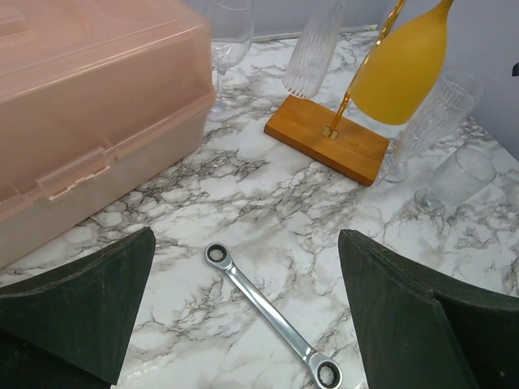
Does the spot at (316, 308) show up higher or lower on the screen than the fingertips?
lower
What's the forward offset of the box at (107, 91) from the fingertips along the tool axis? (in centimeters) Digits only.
19.5
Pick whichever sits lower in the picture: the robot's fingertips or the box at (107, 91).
the robot's fingertips
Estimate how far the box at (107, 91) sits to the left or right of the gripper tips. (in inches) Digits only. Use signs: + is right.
-5.7
